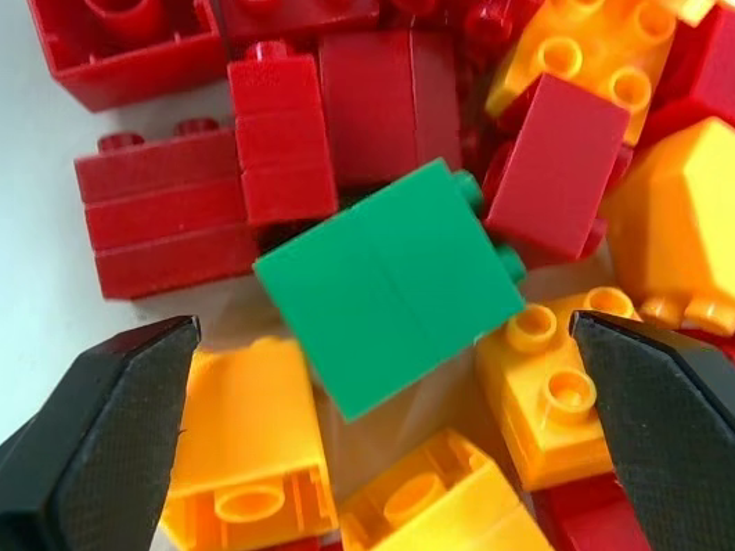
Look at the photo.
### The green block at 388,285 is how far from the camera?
Roughly 93 mm from the viewpoint.

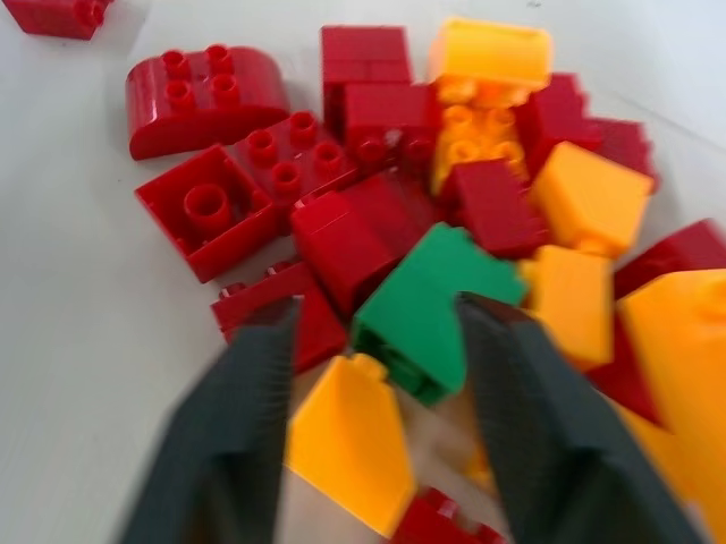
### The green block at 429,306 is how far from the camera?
Roughly 117 mm from the viewpoint.

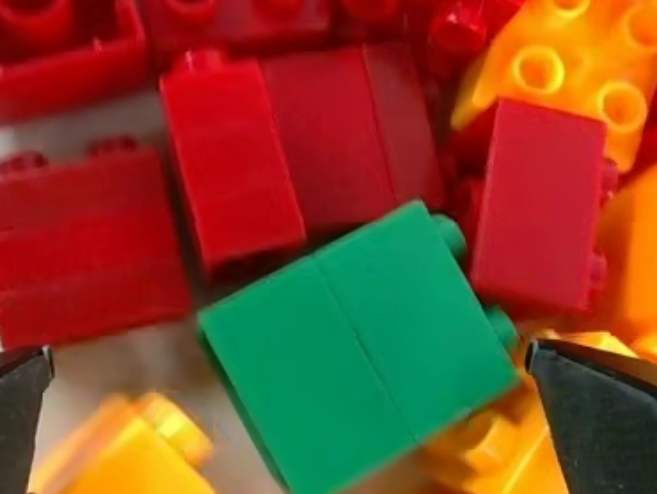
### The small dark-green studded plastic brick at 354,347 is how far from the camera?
Roughly 102 mm from the viewpoint.

